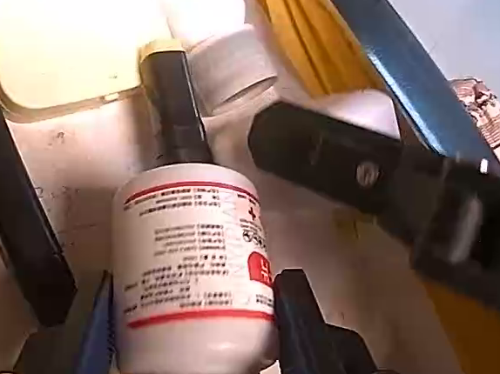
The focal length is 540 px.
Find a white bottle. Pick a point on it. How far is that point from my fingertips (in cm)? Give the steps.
Where the fingertips would meet: pixel (192, 286), depth ≈ 13.1 cm
White bottle: pixel (192, 270), depth ≈ 10.0 cm
Forward = object depth − fingertip depth = 10.0 − 13.1 = -3.1 cm
Right of the fingertips ≈ 0.0 cm
Down from the fingertips ≈ -1.1 cm
Distance = √(forward² + right² + down²) = √((-3.1)² + 0.0² + (-1.1)²) = 3.3 cm
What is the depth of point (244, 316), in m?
0.098
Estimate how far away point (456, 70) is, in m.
1.850
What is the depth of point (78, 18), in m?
0.171
